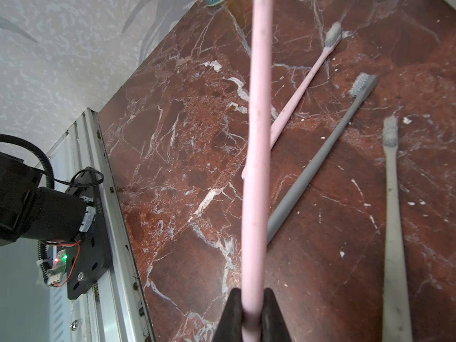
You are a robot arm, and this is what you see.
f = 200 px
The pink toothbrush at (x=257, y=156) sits 0.07 meters from the camera.
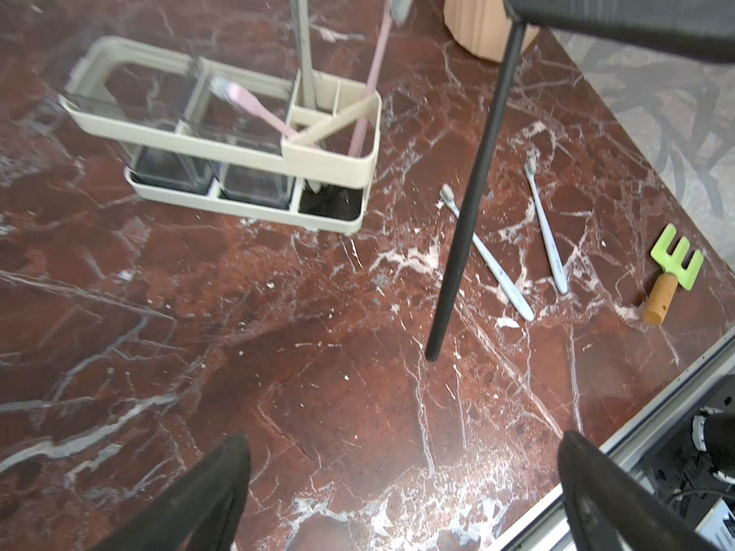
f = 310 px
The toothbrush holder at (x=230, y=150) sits 0.24 meters from the camera.
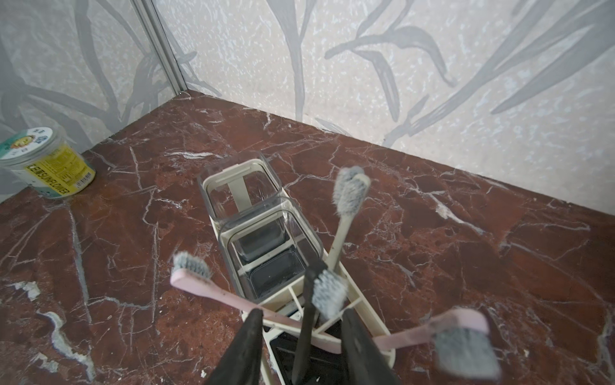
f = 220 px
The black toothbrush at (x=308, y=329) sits 0.10 meters from the camera.
